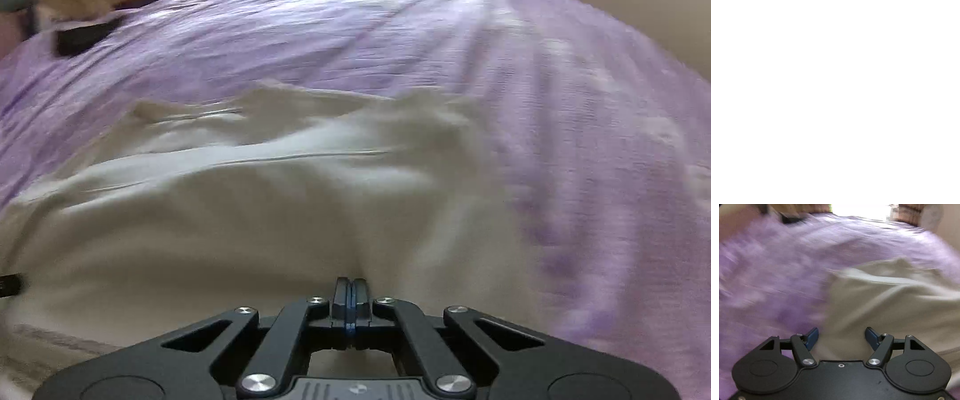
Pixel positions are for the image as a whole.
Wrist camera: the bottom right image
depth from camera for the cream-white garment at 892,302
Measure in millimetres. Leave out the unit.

147

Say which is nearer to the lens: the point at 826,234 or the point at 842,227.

point at 826,234

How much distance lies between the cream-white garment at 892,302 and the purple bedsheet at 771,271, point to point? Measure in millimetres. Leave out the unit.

288

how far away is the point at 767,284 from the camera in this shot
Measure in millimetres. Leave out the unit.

221

